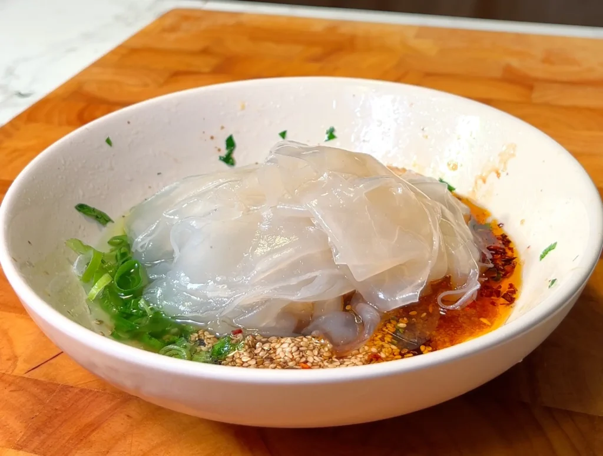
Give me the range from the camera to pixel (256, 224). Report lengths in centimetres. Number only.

29.2

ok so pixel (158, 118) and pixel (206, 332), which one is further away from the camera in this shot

pixel (158, 118)

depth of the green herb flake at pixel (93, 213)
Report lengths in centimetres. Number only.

32.1

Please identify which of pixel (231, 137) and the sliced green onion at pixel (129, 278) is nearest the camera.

sliced green onion at pixel (129, 278)

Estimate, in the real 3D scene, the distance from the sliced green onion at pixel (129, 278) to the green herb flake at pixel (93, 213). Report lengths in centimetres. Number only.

3.4

